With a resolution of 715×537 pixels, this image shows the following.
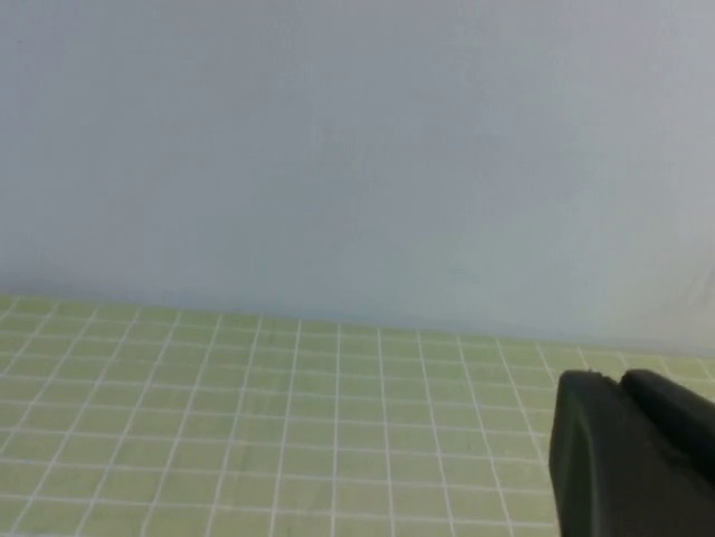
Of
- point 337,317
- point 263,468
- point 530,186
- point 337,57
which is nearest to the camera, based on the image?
point 263,468

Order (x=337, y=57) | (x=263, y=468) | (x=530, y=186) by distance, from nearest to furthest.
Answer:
(x=263, y=468)
(x=337, y=57)
(x=530, y=186)

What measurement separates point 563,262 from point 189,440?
459 mm

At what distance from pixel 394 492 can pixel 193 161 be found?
0.393m

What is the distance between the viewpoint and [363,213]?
29.37 inches

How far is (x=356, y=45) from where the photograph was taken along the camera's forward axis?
2.132ft

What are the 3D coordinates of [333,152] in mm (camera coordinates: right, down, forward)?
(-21, -132, 709)

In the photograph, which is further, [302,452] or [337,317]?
[337,317]

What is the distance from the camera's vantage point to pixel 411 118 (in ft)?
2.259

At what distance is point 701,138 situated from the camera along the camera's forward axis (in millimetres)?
705

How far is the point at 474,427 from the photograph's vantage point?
2.165ft

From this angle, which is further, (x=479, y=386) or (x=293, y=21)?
(x=479, y=386)

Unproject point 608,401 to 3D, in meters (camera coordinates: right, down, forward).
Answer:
(0.036, 0.017, 0.097)

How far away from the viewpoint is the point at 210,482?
0.570m

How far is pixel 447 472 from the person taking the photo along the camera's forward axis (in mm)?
601

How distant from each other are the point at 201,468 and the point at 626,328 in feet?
1.772

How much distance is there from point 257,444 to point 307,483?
0.219ft

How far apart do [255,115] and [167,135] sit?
9.5 centimetres

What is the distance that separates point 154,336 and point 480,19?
0.477 metres

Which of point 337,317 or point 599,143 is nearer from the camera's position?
point 599,143

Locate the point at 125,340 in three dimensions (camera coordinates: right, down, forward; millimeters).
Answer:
(-252, 69, 750)

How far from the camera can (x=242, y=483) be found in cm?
57.1

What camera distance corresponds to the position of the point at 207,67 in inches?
26.17
